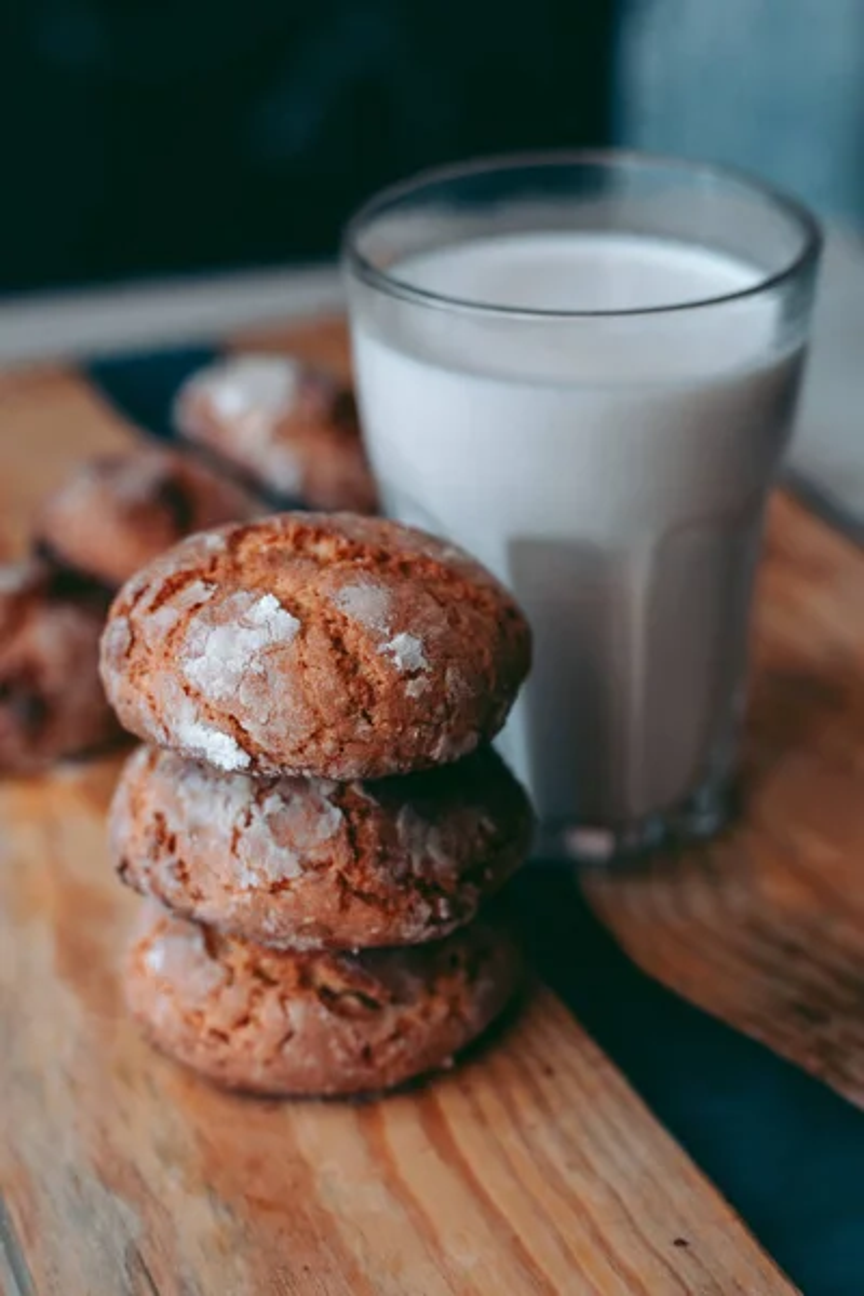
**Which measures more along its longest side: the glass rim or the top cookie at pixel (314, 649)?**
Regardless of how they appear in the image, the bigger of the glass rim and the top cookie at pixel (314, 649) is the glass rim.

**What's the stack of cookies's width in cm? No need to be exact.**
The estimated width of the stack of cookies is 6 centimeters.

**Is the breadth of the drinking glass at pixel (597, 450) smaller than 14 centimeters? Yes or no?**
yes

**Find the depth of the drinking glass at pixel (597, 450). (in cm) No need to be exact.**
The picture puts the drinking glass at pixel (597, 450) at a depth of 42 centimeters.

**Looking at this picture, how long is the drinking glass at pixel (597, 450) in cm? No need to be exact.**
Tip to tip, the drinking glass at pixel (597, 450) measures about 12 centimeters.

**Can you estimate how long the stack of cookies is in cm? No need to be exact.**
Physically, the stack of cookies is about 9 centimeters in length.

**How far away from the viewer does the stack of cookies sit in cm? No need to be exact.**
The camera sees the stack of cookies at a depth of 38 centimeters.

